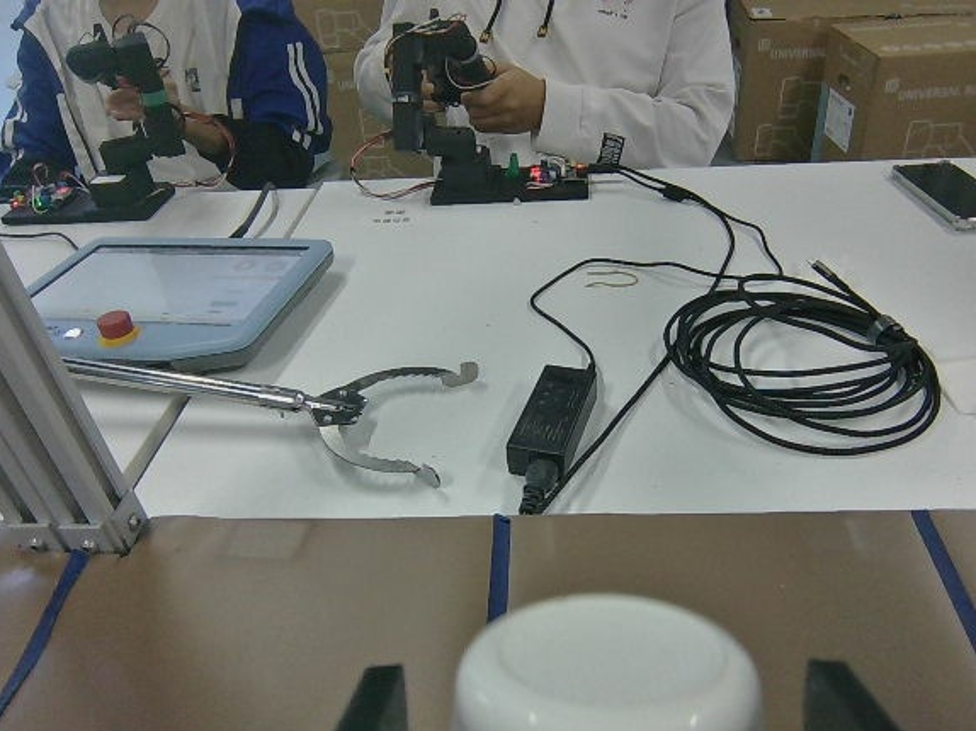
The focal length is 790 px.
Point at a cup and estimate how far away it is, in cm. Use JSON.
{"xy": [602, 704], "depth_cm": 10.9}
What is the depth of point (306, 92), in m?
1.283
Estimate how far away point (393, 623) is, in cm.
41.0
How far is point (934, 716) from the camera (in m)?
0.355
